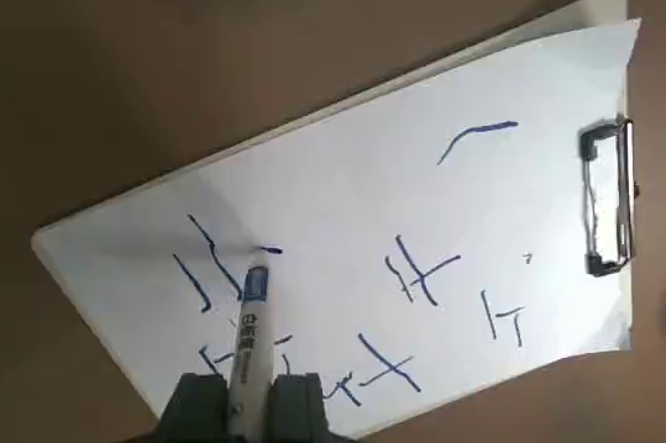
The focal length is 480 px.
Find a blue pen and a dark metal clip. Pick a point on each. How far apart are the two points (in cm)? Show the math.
Blue pen: at (251, 348), depth ≈ 15.5 cm
Dark metal clip: at (611, 195), depth ≈ 26.7 cm
Offset in the image plane ≈ 20.5 cm
Depth offset = 26.7 − 15.5 = 11.2 cm
Straight-line distance = √(offset in the image plane² + depth offset²) = √(20.5² + 11.2²) = 23.4 cm
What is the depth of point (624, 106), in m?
0.249
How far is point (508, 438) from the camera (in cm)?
35.5
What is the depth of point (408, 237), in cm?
26.3
